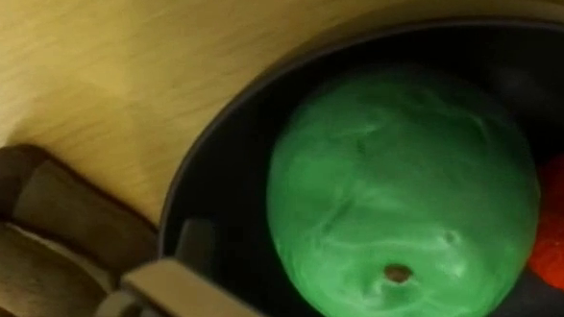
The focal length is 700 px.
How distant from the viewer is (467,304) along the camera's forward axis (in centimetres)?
18.1

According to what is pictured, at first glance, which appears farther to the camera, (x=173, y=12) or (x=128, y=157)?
(x=128, y=157)

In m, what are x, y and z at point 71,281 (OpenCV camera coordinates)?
(-0.074, 0.043, 0.248)

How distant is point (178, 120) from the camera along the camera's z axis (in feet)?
0.837

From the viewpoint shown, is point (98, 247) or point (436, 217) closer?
point (436, 217)

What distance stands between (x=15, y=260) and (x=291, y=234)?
0.111 m

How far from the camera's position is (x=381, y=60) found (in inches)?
8.06

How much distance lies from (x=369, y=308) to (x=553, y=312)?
0.343 ft

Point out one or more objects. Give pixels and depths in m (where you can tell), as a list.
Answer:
- round green fruit (404, 208): 0.172 m
- bowl (495, 26)

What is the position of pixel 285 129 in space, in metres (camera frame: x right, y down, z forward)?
(0.001, -0.008, 0.199)

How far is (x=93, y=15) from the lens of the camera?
238mm

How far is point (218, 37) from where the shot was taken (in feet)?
0.767

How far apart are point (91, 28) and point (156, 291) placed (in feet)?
0.492

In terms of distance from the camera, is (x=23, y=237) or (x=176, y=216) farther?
(x=23, y=237)

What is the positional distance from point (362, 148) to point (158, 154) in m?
0.112

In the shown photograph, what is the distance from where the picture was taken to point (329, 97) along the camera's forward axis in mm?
186

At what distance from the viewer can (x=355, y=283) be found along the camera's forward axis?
0.597 ft

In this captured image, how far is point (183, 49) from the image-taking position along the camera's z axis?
9.39 inches
